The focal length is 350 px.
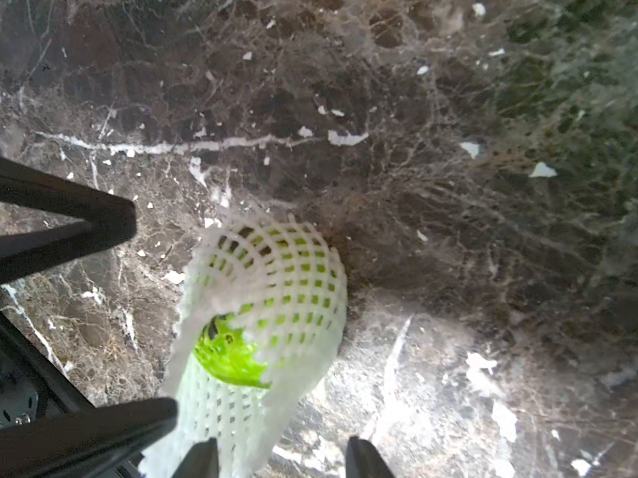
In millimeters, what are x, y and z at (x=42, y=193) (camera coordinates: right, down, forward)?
(-83, -13, 96)

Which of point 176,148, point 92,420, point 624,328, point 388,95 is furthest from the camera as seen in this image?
point 176,148

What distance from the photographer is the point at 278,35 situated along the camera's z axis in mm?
200

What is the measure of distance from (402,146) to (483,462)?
5.45 inches

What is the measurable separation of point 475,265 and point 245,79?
0.514ft

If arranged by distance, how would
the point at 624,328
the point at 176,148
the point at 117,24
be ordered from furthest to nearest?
the point at 117,24 > the point at 176,148 > the point at 624,328

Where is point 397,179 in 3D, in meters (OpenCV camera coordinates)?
(0.036, -0.026, 0.175)

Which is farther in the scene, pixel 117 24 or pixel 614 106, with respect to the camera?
pixel 117 24

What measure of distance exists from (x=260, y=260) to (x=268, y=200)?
0.216 feet

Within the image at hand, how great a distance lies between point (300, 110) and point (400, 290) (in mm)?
104

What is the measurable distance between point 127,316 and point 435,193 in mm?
227

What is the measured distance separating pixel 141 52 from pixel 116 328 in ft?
0.631

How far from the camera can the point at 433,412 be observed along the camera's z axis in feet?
0.549

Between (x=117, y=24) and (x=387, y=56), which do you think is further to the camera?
(x=117, y=24)

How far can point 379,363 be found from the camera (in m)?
0.177

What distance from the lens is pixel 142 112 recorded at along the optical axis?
0.241 meters

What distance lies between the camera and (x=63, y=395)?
28.0 cm

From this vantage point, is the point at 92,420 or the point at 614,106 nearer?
the point at 92,420

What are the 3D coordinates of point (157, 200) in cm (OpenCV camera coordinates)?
(-11.5, -2.5, 23.6)

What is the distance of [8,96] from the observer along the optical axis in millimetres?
310

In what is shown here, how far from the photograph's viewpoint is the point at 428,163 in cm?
17.0

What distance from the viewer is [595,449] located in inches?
5.73

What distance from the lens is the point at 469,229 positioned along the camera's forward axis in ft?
0.536
